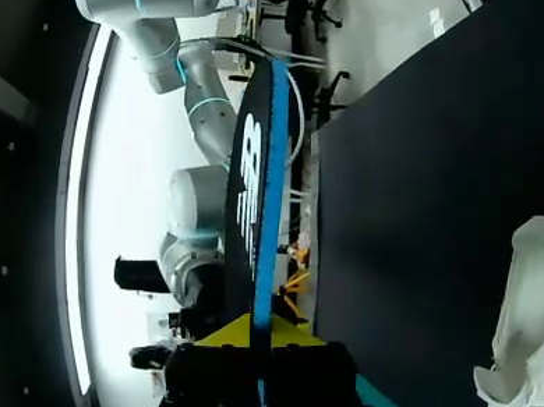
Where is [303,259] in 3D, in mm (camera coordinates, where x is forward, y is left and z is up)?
(2300, -249, -447)

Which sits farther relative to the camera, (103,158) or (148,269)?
(103,158)

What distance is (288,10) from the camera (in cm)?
256.9

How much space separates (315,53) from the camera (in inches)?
118.57

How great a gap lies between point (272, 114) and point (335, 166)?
2.535ft

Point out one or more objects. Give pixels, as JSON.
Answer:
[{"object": "insole", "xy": [248, 197]}]

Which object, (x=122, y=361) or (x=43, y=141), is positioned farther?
(x=122, y=361)

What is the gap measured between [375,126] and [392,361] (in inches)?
20.21

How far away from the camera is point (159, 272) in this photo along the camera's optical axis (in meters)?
2.074

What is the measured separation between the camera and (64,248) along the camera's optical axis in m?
2.405

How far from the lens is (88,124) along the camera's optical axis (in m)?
2.776

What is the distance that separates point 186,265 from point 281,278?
2.932 m

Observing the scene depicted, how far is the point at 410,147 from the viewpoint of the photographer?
51.3 cm

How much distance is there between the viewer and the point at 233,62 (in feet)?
9.981

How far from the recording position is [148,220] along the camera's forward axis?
2951 millimetres

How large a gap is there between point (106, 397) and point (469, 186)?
13.658ft

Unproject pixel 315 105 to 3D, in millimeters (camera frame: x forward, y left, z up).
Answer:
(2373, -373, 827)

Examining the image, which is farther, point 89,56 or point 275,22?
point 275,22
